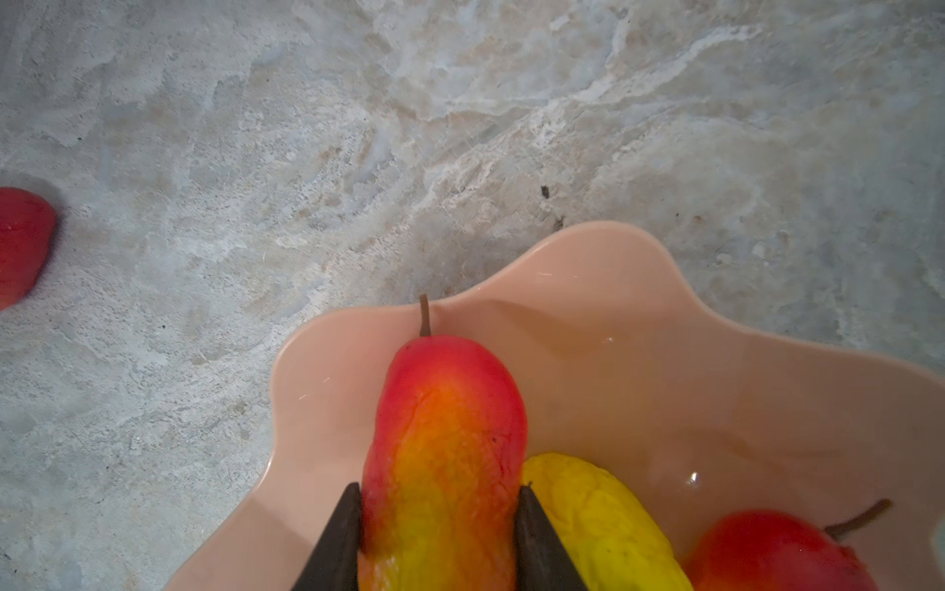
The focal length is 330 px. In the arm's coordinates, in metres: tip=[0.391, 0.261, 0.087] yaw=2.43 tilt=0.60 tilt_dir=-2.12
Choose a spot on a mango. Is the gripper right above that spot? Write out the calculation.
Mango: at (449, 409)
Where the gripper would land: (455, 500)
Offset right in the picture ≈ 0.000 m
Offset up in the picture ≈ 0.025 m
Picture right, in the arm's axes = (cos(yaw), sin(yaw)) = (cos(2.43), sin(2.43)) = (-0.757, 0.653)
Picture up, in the arm's axes = (-sin(yaw), cos(yaw)) = (-0.653, -0.757)
Move = offset right × picture right + offset up × picture up = 0.000 × (-0.757, 0.653) + 0.025 × (-0.653, -0.757) = (-0.016, -0.019) m
New position = tip + move = (0.391, 0.261) + (-0.016, -0.019) = (0.375, 0.242) m
Distance to move = √((-0.016)² + (-0.019)²) = 0.025 m
Lined up (within 0.02 m)? 0.025 ≥ 0.02, so no
